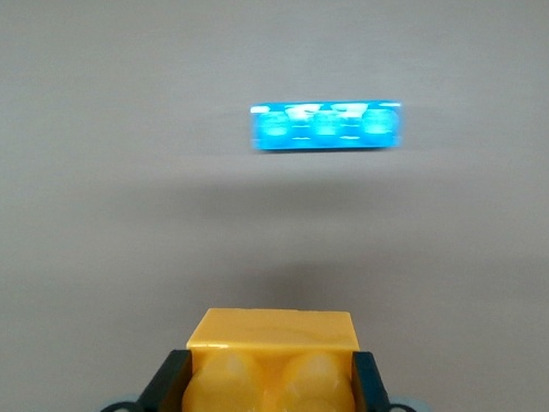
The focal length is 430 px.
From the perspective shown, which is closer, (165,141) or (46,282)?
(165,141)

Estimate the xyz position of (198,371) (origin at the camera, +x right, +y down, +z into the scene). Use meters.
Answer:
(-0.025, 0.055, 0.144)

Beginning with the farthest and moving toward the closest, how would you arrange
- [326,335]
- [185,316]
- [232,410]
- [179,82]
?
[185,316]
[179,82]
[326,335]
[232,410]

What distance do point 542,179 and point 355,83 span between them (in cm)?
16.2

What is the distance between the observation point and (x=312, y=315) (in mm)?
178

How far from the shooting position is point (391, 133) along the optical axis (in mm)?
274

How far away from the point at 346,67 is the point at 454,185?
0.122m

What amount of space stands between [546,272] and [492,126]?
125mm

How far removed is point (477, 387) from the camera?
0.344 m

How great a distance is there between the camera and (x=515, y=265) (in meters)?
0.327

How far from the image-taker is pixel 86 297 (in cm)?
35.8

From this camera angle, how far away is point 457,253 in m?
0.329

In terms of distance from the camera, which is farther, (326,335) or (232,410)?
(326,335)

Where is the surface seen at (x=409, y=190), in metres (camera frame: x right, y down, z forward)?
(0.104, -0.012, 0.325)

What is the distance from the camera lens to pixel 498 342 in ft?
1.107

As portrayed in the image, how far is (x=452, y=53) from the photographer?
0.308 meters

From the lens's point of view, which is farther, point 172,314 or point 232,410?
point 172,314

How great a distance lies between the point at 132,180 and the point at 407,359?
26.5 centimetres

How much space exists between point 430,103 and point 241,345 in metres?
0.243

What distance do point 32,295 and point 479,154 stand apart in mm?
376

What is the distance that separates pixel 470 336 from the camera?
33.8cm

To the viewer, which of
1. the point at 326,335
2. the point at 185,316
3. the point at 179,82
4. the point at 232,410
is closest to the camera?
the point at 232,410

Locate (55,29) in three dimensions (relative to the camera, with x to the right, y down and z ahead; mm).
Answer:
(-163, -132, 329)
